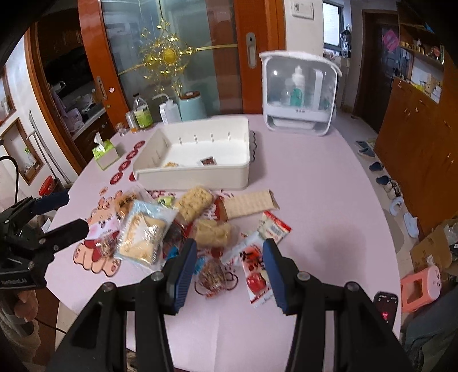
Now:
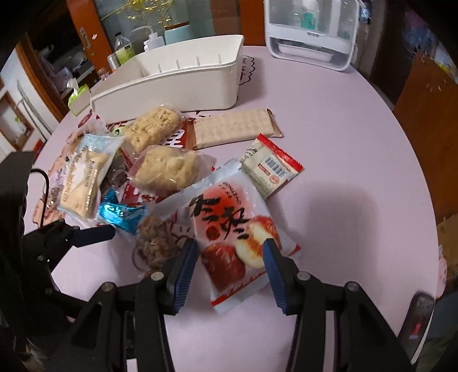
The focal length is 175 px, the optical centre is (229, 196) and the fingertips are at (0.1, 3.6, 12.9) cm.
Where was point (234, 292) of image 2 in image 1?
[261, 295]
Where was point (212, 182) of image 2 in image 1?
[245, 244]
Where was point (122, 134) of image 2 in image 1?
[169, 205]
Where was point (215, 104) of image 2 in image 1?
[234, 186]
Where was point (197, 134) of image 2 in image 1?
[227, 210]
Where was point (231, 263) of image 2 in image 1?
[259, 280]
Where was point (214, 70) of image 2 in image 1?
[236, 168]
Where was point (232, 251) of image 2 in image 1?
[259, 275]
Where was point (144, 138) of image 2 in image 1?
[191, 212]
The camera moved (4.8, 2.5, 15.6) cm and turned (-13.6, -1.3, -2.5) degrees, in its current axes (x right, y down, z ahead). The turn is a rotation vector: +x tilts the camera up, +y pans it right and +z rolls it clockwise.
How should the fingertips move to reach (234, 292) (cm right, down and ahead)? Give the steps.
Match in image 1: (261, 295)
Lens distortion: too large to triangulate
Depth ≈ 12.3 cm
Right of the camera ≈ 0.4 cm
Down from the camera ≈ 7.5 cm
Offset = (right, down, depth) - fingertips = (0.4, 7.5, 12.3) - (0.1, 3.6, 12.9) = (0.3, 3.9, -0.6) cm
Would closing now pinch that exact spot? no
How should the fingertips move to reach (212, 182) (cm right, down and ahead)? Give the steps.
Match in image 1: (245, 244)
Lens distortion: small
Corrected for the turn = (245, 244) rotated by (13.6, 1.3, 2.5) degrees = (247, 202)
Parallax in x = 247 - 212 = 35 px
Pixels from centre = 247 - 229 = 18 px
Depth = (focal length · move right - pixels from centre · move ahead) / parallax = (175 · 4.8 - 18 · 15.6) / 35 = (840 - 280.8) / 35 = 559.2 / 35 = 16.0 cm
Right of the camera = (x - centre x) · depth / focal length = (212 - 229) · 16.0 / 175 = -1.6 cm
Down from the camera = (y - centre y) · depth / focal length = (182 - 196) · 16.0 / 175 = -1.3 cm
Offset = (right, down, depth) - fingertips = (-1.6, -1.3, 16.0) - (0.1, 3.6, 12.9) = (-1.7, -4.9, 3.1) cm
Would closing now pinch that exact spot? no
